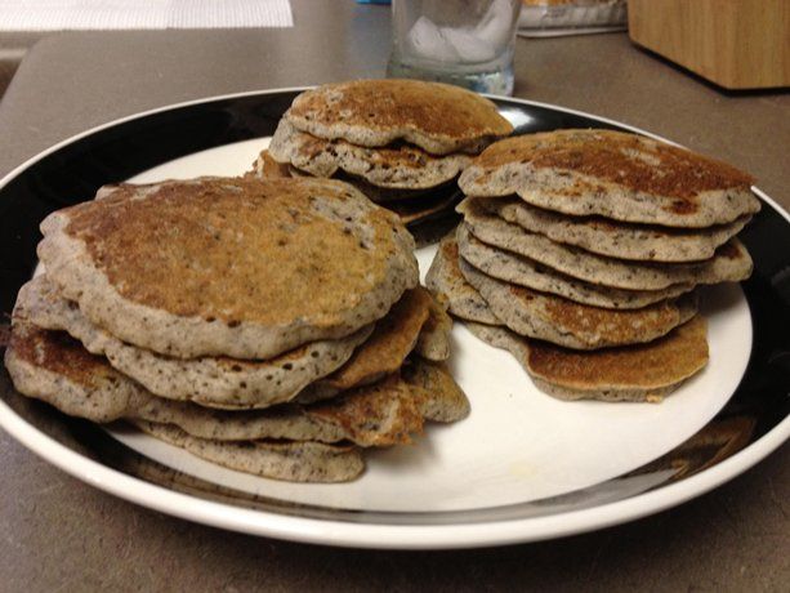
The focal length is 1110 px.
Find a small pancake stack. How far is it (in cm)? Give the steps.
Location: (237, 325)
Edges: (21, 290), (446, 356)
Size in pixels = √((446 - 21)² + (356 - 290)²) = 430 px
Real size ≈ 13.2 cm
Distance from the camera = focal length × real size / size in pixels = 1110 × 13.2 / 430 = 34.1 cm
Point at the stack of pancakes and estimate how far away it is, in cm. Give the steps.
Location: (594, 257)
Edges: (434, 262), (746, 254)
Size in pixels = √((746 - 434)² + (262 - 254)²) = 312 px
Real size ≈ 10.9 cm
Distance from the camera = focal length × real size / size in pixels = 1110 × 10.9 / 312 = 38.8 cm
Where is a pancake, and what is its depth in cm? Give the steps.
Location: (230, 263)
Edges: (44, 263), (415, 263)
Size in pixels = 415 - 44 = 371 px
Real size ≈ 11.5 cm
Distance from the camera = focal length × real size / size in pixels = 1110 × 11.5 / 371 = 34.4 cm
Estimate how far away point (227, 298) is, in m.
0.33
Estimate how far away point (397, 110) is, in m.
0.44
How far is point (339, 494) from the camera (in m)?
0.34
